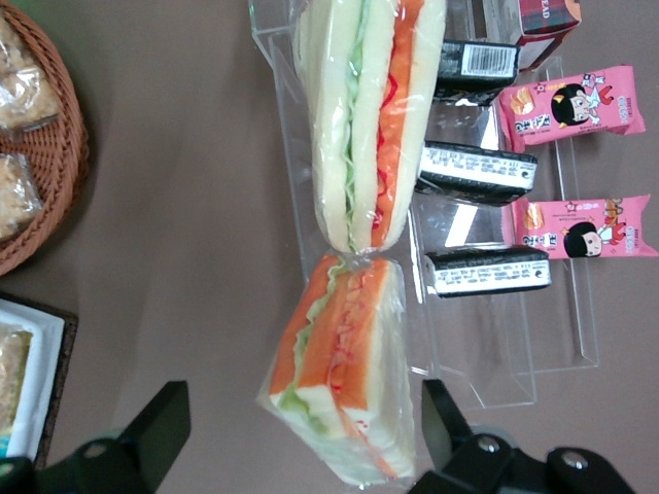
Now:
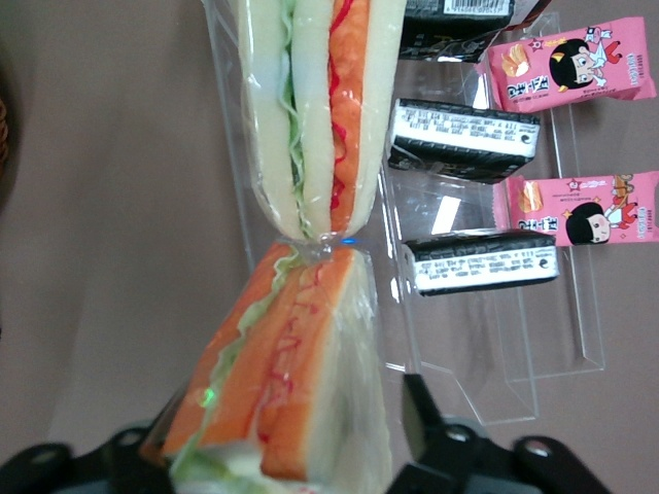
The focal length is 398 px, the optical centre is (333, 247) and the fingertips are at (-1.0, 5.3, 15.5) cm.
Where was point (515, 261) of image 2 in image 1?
[515, 272]
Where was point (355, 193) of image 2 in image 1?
[391, 219]
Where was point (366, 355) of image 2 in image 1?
[398, 340]
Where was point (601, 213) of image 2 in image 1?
[594, 231]
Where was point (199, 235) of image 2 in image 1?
[246, 243]
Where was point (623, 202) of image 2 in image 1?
[613, 222]
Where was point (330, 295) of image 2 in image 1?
[373, 295]
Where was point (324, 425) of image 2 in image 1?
[375, 381]
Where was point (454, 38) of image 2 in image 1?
[469, 92]
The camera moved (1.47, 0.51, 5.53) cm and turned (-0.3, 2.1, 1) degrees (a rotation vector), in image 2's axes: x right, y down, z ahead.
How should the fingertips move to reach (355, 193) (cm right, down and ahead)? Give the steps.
Match in image 1: (391, 219)
Lens distortion: small
With the camera's turn undone = (391, 219) rotated by (0.3, -2.1, -1) degrees = (376, 216)
Parallax in y = 216 − 193 = 23 px
Pixels from centre = 216 − 247 = -31 px
Depth = (focal length × move down − pixels from centre × move ahead) ÷ parallax = (398 × 0.51 − (-31) × 5.53) ÷ 23 = (202.98 − (-171.43)) ÷ 23 = 374.41 ÷ 23 = 16.3 cm
Right of the camera = (x − centre x) × depth ÷ focal length = (355 − 333) × 16.3 ÷ 398 = 0.9 cm
Down from the camera = (y − centre y) × depth ÷ focal length = (193 − 247) × 16.3 ÷ 398 = -2.2 cm
From the fingertips = (right, down, depth) − fingertips = (0.9, -2.2, 16.3) − (-1.0, 5.3, 15.5) = (1.9, -7.5, 0.8) cm
Between the fingers? no
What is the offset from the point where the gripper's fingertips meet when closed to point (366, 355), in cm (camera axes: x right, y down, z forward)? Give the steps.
Match in image 1: (398, 340)
Lens distortion: small
With the camera's turn undone = (398, 340) rotated by (0.3, -2.1, -1) degrees = (385, 336)
Parallax in x = 385 − 366 = 19 px
Pixels from centre = 385 − 333 = 52 px
Depth = (focal length × move right − pixels from centre × move ahead) ÷ parallax = (398 × 1.47 − 52 × 5.53) ÷ 19 = (585.06 − 287.56) ÷ 19 = 297.5 ÷ 19 = 15.7 cm
Right of the camera = (x − centre x) × depth ÷ focal length = (366 − 333) × 15.7 ÷ 398 = 1.3 cm
Down from the camera = (y − centre y) × depth ÷ focal length = (355 − 247) × 15.7 ÷ 398 = 4.3 cm
From the fingertips = (right, down, depth) − fingertips = (1.3, 4.3, 15.7) − (-1.0, 5.3, 15.5) = (2.3, -1.0, 0.2) cm
Between the fingers? maybe
